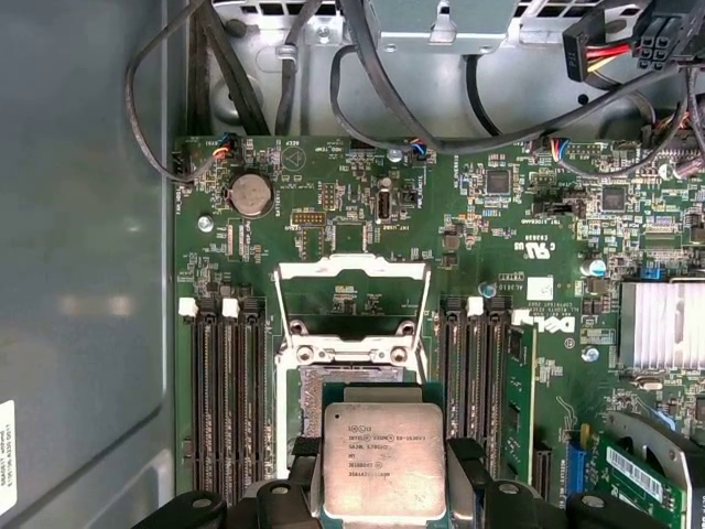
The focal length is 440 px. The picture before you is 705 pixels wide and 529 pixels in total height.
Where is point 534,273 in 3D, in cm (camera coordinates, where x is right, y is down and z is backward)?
(9.1, 0.2, -21.8)

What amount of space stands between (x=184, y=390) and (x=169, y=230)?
81mm

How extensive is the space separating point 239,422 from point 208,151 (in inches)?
5.39

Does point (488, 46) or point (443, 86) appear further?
point (443, 86)

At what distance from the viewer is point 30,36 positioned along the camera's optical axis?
4.91 inches

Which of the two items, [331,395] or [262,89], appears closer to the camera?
[331,395]

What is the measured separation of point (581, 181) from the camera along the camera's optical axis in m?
0.216

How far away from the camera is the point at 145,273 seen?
7.70 inches

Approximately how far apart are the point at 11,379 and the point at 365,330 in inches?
5.60

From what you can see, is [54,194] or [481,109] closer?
[54,194]

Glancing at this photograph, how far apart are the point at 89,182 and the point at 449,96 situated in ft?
0.568

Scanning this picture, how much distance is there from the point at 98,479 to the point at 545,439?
0.665ft

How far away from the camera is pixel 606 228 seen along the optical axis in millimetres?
216

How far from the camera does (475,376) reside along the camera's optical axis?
0.716 ft

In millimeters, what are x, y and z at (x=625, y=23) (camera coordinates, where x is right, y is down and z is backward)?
(138, -125, -218)

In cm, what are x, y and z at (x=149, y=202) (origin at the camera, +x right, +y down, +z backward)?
(-9.3, -3.1, -19.8)

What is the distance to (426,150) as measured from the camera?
0.216 m

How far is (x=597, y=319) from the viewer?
8.59 inches

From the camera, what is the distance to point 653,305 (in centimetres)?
20.7

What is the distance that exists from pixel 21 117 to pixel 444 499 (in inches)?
6.70

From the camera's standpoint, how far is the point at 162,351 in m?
0.213
